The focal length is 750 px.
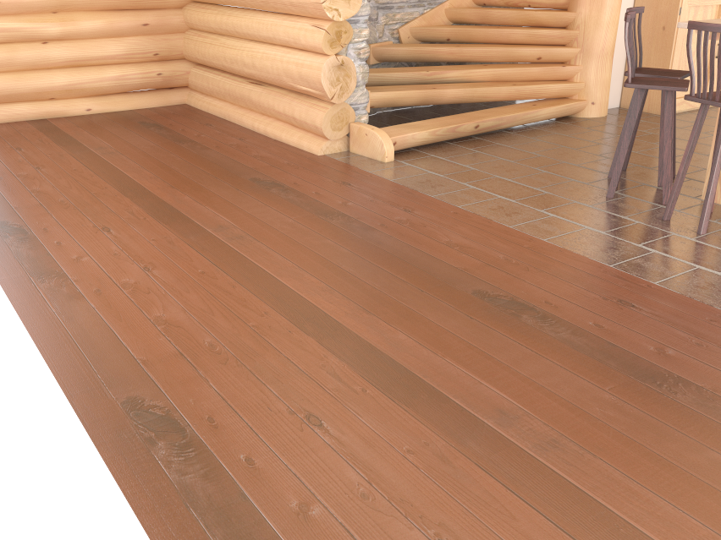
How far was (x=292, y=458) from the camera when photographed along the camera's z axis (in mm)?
2758

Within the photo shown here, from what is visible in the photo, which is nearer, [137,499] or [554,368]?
[137,499]

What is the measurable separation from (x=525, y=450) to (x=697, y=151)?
17.1ft

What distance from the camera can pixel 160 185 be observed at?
19.4 ft

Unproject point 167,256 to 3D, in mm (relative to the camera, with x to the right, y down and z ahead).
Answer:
(-1174, -83, 4549)

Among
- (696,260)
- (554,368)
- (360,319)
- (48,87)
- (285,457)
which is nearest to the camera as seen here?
(285,457)

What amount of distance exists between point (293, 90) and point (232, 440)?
16.7ft

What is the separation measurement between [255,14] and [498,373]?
532 centimetres

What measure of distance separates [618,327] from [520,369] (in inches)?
27.7

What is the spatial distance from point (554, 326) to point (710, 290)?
106cm

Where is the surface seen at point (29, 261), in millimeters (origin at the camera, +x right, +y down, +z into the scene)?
(-1986, -51, 4456)

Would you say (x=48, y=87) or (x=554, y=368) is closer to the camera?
(x=554, y=368)

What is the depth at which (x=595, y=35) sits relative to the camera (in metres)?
8.14

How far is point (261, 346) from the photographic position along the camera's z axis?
11.6ft

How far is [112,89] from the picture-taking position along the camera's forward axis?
28.0 ft

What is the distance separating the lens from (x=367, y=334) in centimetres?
365

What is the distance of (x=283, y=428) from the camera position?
2931 mm

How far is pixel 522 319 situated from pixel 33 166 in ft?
15.2

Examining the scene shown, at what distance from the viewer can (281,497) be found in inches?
101

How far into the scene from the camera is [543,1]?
27.4ft

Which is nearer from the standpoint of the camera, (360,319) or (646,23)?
(360,319)

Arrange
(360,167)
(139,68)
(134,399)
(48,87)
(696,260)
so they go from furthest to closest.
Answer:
(139,68) > (48,87) > (360,167) > (696,260) > (134,399)

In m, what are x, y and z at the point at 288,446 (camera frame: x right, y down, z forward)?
(-0.27, 0.66, 2.82)
